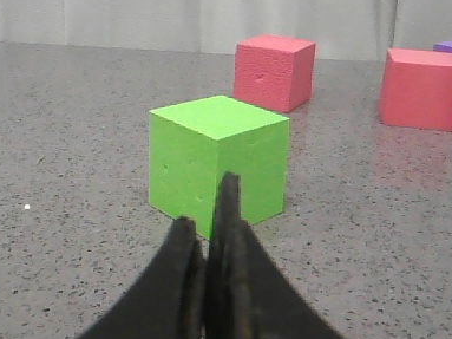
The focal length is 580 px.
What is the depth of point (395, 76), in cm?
51.5
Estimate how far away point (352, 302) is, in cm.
27.8
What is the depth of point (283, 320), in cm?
7.6
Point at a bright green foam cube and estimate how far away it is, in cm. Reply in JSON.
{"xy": [207, 137], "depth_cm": 30.8}
